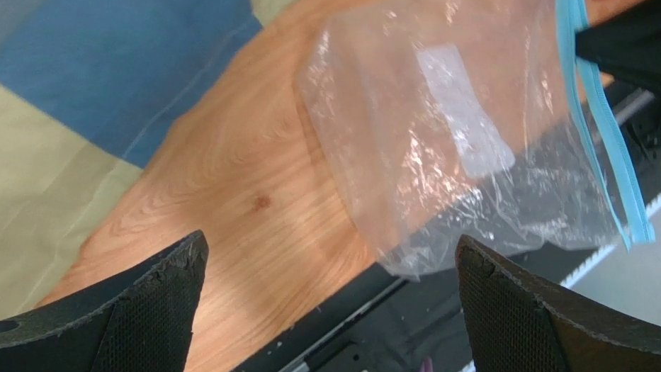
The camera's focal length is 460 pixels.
Distance of the spot at pixel 488,310 from the lens? Answer: approximately 11.8 cm
What's the additional depth of the spot at pixel 436,289 compared with the spot at pixel 564,15? Answer: approximately 15.9 cm
From the camera, how far is the spot at pixel 156,186? Answer: approximately 41.4 cm
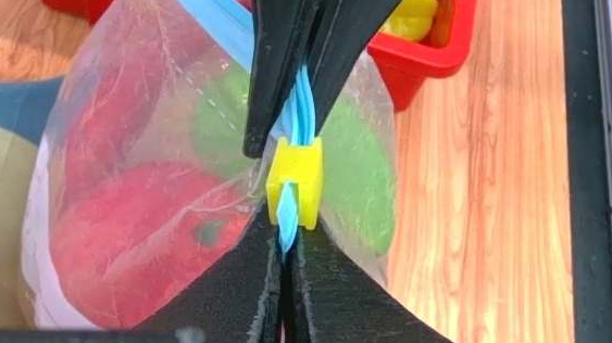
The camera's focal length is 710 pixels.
Distance of the spot at pixel 258,238 from the lens? Answer: approximately 11.9 cm
What's the additional depth of the spot at pixel 441,326 compared with the spot at pixel 207,283? Answer: approximately 31.1 cm
From the camera, how far is the spot at pixel 434,81? Answer: approximately 49.6 cm
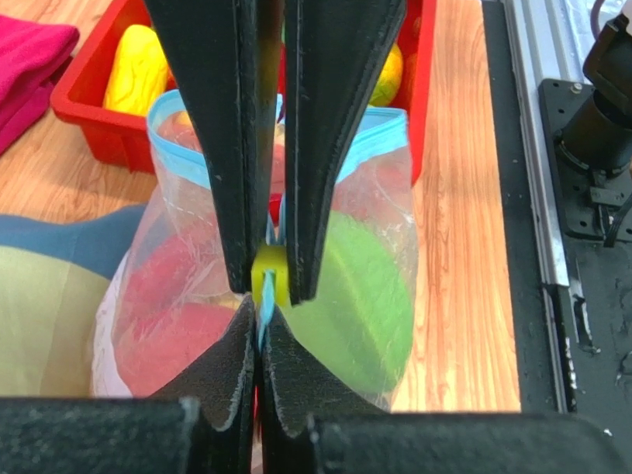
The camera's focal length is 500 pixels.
Distance of the spot at pixel 295,69 from the lens? Answer: approximately 8.2 cm
What's the additional depth of the spot at pixel 400,59 compared with the spot at pixel 332,108? Answer: approximately 39.9 cm
From the camera, how far is the spot at pixel 609,298? Answer: approximately 43.7 cm
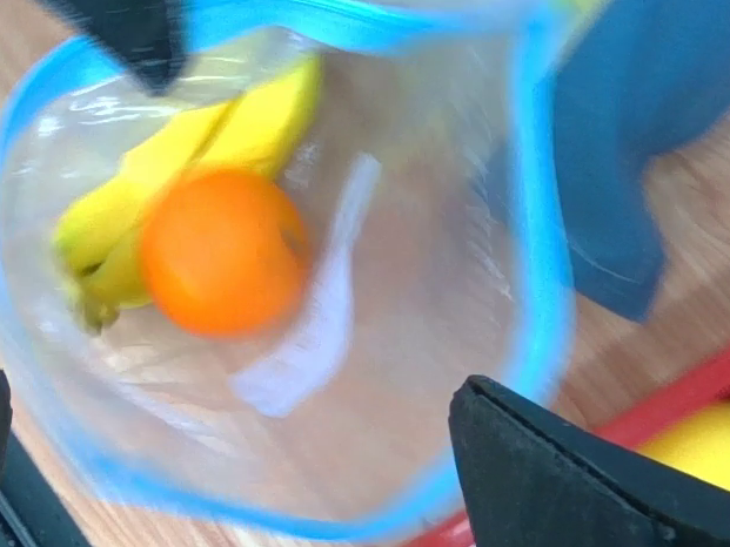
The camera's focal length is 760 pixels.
Distance of the spot at pixel 343,326 from the lens? Answer: approximately 40.0 cm
What's the additional depth of the spot at pixel 302,513 compared with the spot at pixel 564,7? Answer: approximately 8.6 cm
From the camera, how far is the spot at pixel 517,544? Answer: approximately 11.9 cm
